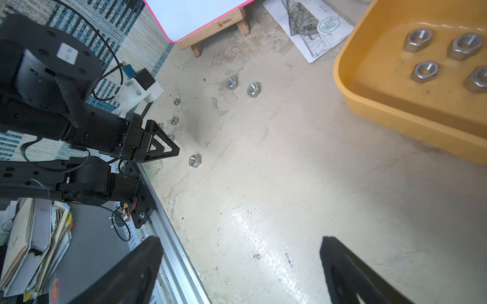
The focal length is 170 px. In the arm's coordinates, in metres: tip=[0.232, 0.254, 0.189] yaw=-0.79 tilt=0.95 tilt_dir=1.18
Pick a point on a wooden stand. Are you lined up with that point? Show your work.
Wooden stand: pixel (236, 17)
Going straight down, the gripper lands at: (302, 234)
Offset right in the picture ≈ -0.077 m
Offset up in the picture ≈ 0.398 m
Picture right, in the arm's axes = (cos(yaw), sin(yaw)) = (cos(-0.79), sin(-0.79)) = (0.704, -0.710)
Picture up, in the arm's axes = (-sin(yaw), cos(yaw)) = (0.710, 0.704)
Move = offset right · picture right + offset up · picture up = -0.077 · (0.704, -0.710) + 0.398 · (0.710, 0.704) = (0.228, 0.335) m
Goal = tip + move = (0.232, 0.254) + (0.228, 0.335) = (0.460, 0.589) m
Distance to move = √(0.228² + 0.335²) = 0.405 m
Lined up (within 0.02 m)? 0.405 ≥ 0.02, so no
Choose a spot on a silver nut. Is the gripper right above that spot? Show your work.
Silver nut: pixel (425, 72)
Going straight down, the gripper lands at: (302, 234)
Offset right in the picture ≈ 0.173 m
Offset up in the picture ≈ 0.178 m
Picture right, in the arm's axes = (cos(yaw), sin(yaw)) = (cos(-0.79), sin(-0.79)) = (0.704, -0.710)
Picture up, in the arm's axes = (-sin(yaw), cos(yaw)) = (0.710, 0.704)
Move = offset right · picture right + offset up · picture up = 0.173 · (0.704, -0.710) + 0.178 · (0.710, 0.704) = (0.248, 0.002) m
Goal = tip + move = (0.232, 0.254) + (0.248, 0.002) = (0.480, 0.256) m
Distance to move = √(0.248² + 0.002²) = 0.248 m
Lined up (within 0.02 m)? 0.248 ≥ 0.02, so no
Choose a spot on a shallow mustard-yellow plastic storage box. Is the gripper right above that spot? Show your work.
Shallow mustard-yellow plastic storage box: pixel (433, 111)
Going straight down, the gripper lands at: (302, 234)
Offset right in the picture ≈ 0.168 m
Offset up in the picture ≈ 0.129 m
Picture right, in the arm's axes = (cos(yaw), sin(yaw)) = (cos(-0.79), sin(-0.79)) = (0.704, -0.710)
Picture up, in the arm's axes = (-sin(yaw), cos(yaw)) = (0.710, 0.704)
Move = offset right · picture right + offset up · picture up = 0.168 · (0.704, -0.710) + 0.129 · (0.710, 0.704) = (0.210, -0.028) m
Goal = tip + move = (0.232, 0.254) + (0.210, -0.028) = (0.442, 0.226) m
Distance to move = √(0.210² + (-0.028)²) = 0.212 m
Lined up (within 0.02 m)? 0.212 ≥ 0.02, so no
